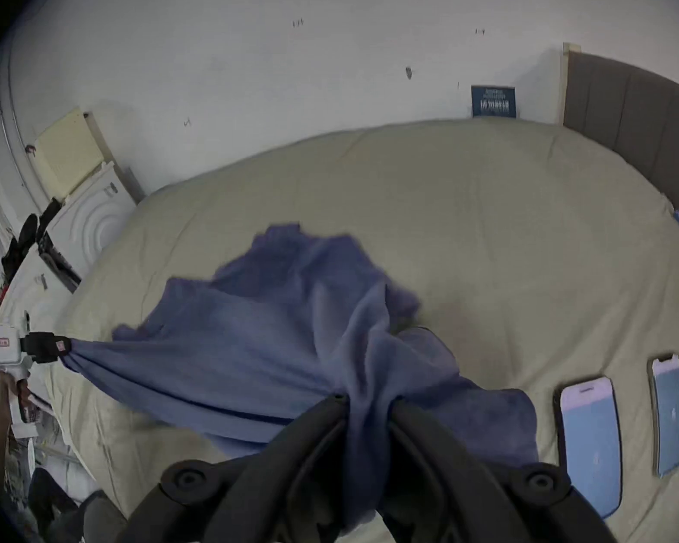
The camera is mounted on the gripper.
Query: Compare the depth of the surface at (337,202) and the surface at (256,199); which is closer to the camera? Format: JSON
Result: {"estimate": "surface at (337,202)"}
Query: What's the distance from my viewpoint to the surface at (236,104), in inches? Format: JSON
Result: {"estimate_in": 29.1}
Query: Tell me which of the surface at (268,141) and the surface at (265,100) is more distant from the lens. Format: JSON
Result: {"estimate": "surface at (268,141)"}
